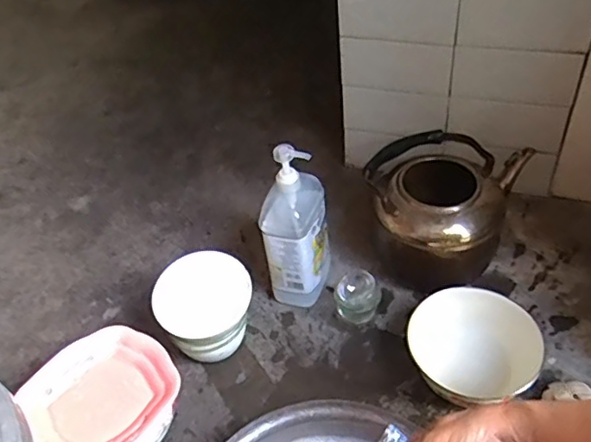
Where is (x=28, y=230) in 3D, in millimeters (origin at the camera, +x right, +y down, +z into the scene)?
(-544, 19, 1151)

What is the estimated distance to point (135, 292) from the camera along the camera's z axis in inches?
39.87

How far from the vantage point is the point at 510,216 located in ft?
3.401

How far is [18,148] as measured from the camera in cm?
135.7

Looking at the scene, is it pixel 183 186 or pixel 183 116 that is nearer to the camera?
pixel 183 186

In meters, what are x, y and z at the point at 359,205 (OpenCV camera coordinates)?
(0.128, -0.032, 1.125)

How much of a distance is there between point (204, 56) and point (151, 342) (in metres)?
1.050

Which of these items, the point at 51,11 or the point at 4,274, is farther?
the point at 51,11

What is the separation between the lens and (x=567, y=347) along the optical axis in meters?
0.842

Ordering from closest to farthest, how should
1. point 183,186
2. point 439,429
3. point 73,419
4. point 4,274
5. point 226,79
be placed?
point 439,429
point 73,419
point 4,274
point 183,186
point 226,79

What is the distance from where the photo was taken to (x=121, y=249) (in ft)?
3.561

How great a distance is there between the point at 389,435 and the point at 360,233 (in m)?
0.612

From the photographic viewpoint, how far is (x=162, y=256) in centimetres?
106.1

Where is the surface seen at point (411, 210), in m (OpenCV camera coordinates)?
(0.176, -0.016, 0.852)

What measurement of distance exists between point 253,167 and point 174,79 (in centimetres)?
48.3

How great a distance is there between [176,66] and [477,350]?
3.861 feet

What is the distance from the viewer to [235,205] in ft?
3.740

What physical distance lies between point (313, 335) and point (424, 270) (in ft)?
0.709

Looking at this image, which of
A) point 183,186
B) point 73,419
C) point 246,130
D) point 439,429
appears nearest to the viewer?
point 439,429

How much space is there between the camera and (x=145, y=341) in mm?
814

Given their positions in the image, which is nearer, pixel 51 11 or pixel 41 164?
pixel 41 164

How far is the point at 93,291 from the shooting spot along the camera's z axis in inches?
40.21

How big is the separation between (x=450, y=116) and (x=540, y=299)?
0.353 meters
